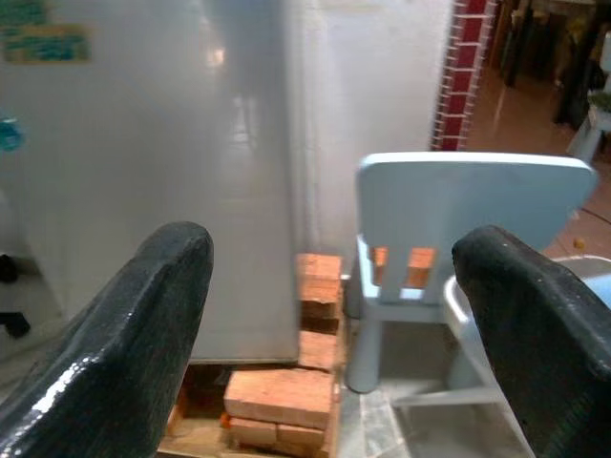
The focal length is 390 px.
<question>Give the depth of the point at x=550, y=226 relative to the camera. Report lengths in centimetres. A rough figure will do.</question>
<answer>64</answer>
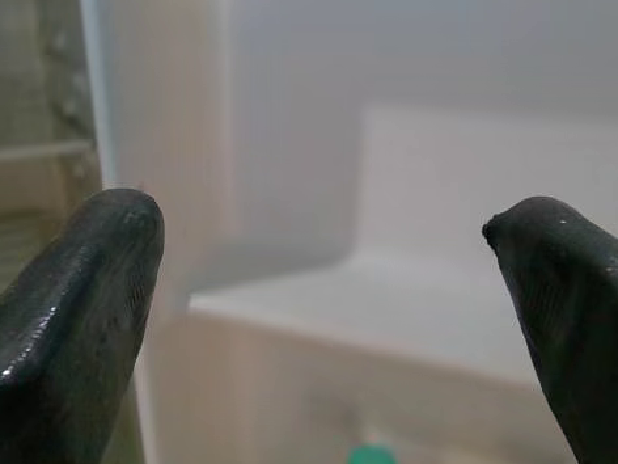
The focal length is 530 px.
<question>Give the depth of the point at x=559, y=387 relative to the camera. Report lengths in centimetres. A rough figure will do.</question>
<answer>8</answer>
